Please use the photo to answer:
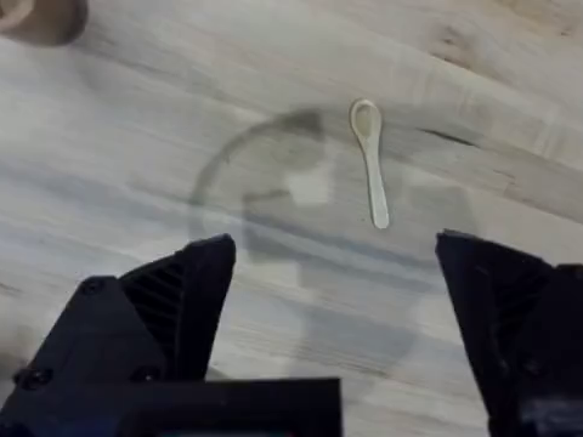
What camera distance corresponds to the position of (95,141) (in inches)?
14.25

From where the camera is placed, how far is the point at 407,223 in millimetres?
388

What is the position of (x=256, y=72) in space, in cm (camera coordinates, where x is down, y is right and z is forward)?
(-11.6, -2.7, 35.5)

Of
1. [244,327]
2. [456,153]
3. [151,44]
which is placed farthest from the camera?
[244,327]

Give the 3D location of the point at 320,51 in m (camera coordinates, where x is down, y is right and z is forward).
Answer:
(-0.134, 0.023, 0.354)

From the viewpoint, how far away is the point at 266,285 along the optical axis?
1.293 feet

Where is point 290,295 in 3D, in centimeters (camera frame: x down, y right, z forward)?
(6.8, 0.0, 39.7)

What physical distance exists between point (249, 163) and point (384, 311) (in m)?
0.181

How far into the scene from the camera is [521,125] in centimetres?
37.3

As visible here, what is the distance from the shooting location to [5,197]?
36.9 centimetres

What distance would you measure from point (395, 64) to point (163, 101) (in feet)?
0.618

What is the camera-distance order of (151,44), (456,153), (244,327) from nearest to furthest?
(151,44) → (456,153) → (244,327)

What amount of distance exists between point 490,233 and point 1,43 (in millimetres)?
421

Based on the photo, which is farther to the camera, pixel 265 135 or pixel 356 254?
pixel 356 254

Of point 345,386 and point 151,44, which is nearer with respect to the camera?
point 151,44

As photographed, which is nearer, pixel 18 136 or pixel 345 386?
pixel 18 136

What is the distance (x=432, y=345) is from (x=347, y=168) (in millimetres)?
190

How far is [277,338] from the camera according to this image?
40.6cm

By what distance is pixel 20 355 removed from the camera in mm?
398

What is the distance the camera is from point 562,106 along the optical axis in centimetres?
37.1

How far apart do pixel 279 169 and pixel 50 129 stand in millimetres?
178

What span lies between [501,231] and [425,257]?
75 millimetres

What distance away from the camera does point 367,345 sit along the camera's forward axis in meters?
0.411
